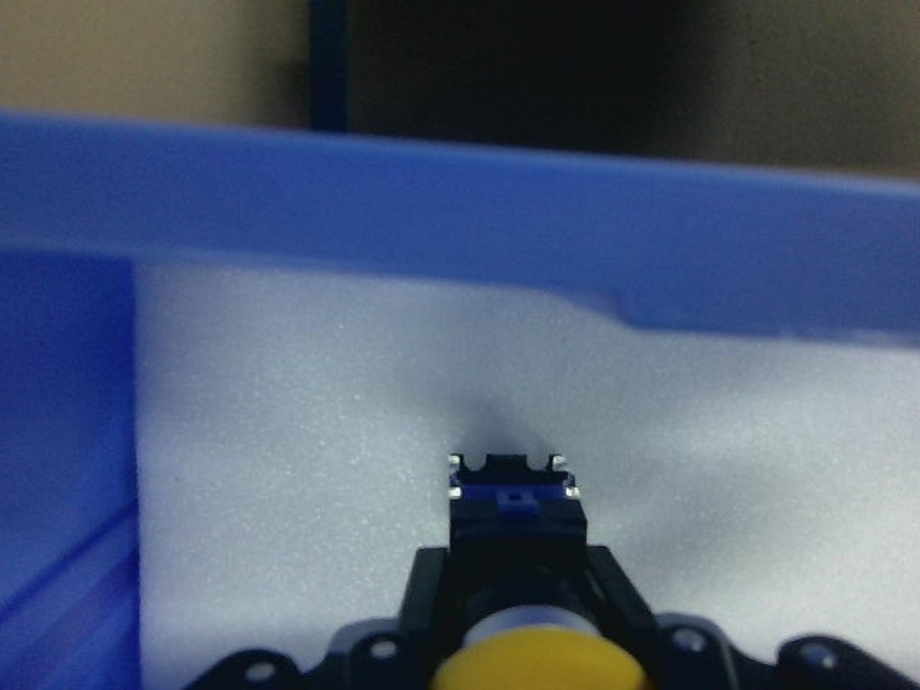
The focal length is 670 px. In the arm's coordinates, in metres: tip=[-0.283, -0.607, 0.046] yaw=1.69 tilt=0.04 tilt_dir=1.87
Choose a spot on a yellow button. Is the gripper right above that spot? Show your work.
Yellow button: at (538, 664)
Going straight down, the gripper lands at: (504, 552)
Offset right in the image ~ -0.001 m
Offset up in the image ~ 0.014 m, ignoring height (the point only appears below the landing spot because of the viewpoint)
Image right, in the arm's axes = (cos(yaw), sin(yaw)) = (cos(1.69), sin(1.69)) = (-0.119, 0.993)
Image up, in the arm's axes = (-sin(yaw), cos(yaw)) = (-0.993, -0.119)
Move = offset right * image right + offset up * image up = -0.001 * (-0.119, 0.993) + 0.014 * (-0.993, -0.119) = (-0.014, -0.003) m
Target = tip + move = (-0.283, -0.607) + (-0.014, -0.003) = (-0.297, -0.610) m
Distance to move = sqrt((-0.014)**2 + (-0.003)**2) = 0.014 m
Lined up (within 0.02 m)? 0.014 < 0.02, so yes
